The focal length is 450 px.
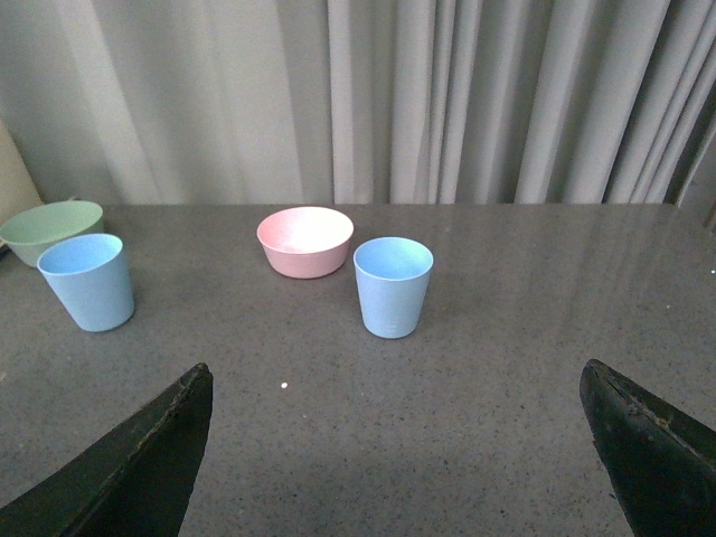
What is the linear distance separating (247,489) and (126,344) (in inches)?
8.75

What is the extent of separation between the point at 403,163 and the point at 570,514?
1.727 ft

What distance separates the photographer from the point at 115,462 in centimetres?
6.8

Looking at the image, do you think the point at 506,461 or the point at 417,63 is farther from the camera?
the point at 417,63

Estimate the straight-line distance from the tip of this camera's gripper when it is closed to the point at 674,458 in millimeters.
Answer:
53

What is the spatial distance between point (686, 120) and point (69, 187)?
3.200 ft

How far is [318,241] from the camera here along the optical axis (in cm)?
61.4

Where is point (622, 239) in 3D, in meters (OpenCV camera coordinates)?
(0.383, -0.049, 0.640)

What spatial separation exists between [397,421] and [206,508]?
15.8cm

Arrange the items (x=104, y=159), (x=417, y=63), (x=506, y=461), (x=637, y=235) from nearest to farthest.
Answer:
(x=506, y=461) → (x=417, y=63) → (x=637, y=235) → (x=104, y=159)

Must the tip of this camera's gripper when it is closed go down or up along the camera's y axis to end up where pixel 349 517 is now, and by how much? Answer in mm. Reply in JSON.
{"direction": "down", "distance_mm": 145}

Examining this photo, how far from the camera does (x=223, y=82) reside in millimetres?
640

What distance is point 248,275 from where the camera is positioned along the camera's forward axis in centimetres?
56.0

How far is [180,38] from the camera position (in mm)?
612

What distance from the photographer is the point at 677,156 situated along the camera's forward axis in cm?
67.1

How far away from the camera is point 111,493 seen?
2.51 inches

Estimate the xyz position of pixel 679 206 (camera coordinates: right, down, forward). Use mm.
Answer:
(525, -110, 720)

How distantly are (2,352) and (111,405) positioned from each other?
0.156 metres

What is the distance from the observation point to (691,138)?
2.192 ft

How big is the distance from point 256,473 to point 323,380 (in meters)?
0.104

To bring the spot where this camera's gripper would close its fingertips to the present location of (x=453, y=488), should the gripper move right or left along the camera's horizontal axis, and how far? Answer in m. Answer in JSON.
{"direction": "right", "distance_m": 0.061}

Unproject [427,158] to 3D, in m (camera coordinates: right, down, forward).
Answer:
(0.108, -0.180, 0.692)

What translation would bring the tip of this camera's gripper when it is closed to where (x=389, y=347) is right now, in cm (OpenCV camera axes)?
(2.4, 5.1, 34.8)

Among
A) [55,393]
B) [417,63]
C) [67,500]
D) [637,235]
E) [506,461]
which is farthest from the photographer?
[637,235]

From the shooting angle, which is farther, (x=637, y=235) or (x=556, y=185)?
(x=556, y=185)

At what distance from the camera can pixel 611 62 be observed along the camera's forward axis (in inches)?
24.36
